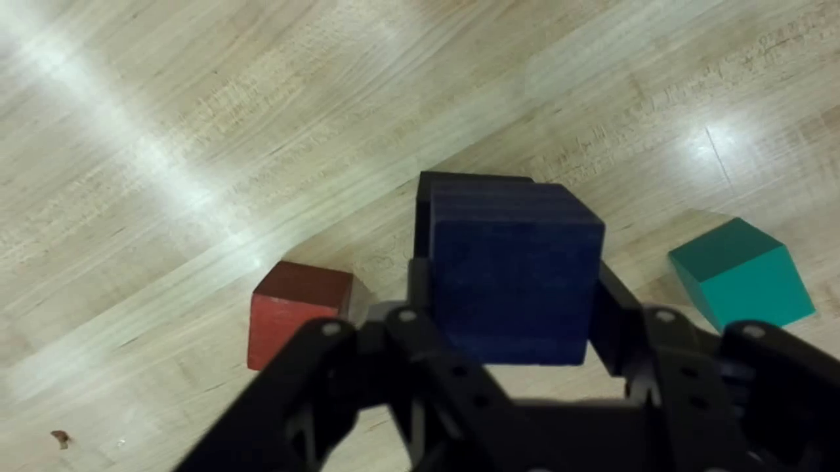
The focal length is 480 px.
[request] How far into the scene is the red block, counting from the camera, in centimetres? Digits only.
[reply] 27.9
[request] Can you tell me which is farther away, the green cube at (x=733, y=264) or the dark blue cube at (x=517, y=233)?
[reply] green cube
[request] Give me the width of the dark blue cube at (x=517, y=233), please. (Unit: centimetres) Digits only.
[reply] 5.2
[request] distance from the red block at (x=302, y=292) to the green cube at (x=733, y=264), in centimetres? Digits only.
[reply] 23.5
